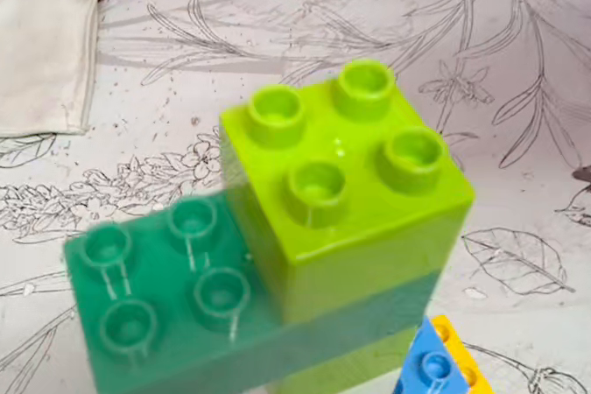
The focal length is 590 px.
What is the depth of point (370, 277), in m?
0.098
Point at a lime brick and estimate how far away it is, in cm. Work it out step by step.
Pixel: (348, 187)
Edge pixels: (311, 85), (385, 290)
Span in the image = sqrt((385 - 311)^2 + (290 - 85)^2) = 218 px
Actual span ≈ 3.5 cm
Depth = focal length * actual span / span in the image = 590 * 3.5 / 218 = 9.5 cm
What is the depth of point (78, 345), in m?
0.246
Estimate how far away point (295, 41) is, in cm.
35.5
